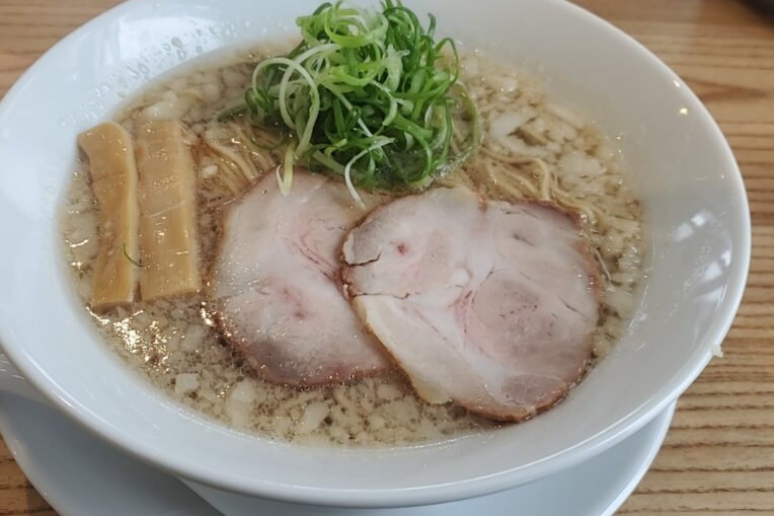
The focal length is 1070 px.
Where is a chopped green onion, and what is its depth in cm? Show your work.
Position in the image: (367, 98)
Edge pixels: (253, 72), (478, 125)
Size in pixels = √((478 − 253)² + (125 − 72)²) = 231 px
Physical size ≈ 7.7 cm
Distance from the camera = focal length × physical size ÷ size in pixels = 1070 × 7.7 ÷ 231 = 35.7 cm
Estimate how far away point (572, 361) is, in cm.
30.5
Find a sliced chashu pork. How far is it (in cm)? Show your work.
Position in the image: (476, 298)
Edge pixels: (351, 231), (590, 357)
Size in pixels = √((590 − 351)² + (357 − 231)²) = 270 px
Physical size ≈ 8.0 cm
Distance from the camera = focal length × physical size ÷ size in pixels = 1070 × 8.0 ÷ 270 = 31.7 cm
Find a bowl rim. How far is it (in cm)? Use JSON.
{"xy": [428, 490], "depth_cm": 25.2}
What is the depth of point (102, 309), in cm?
31.5
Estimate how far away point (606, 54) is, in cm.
37.5
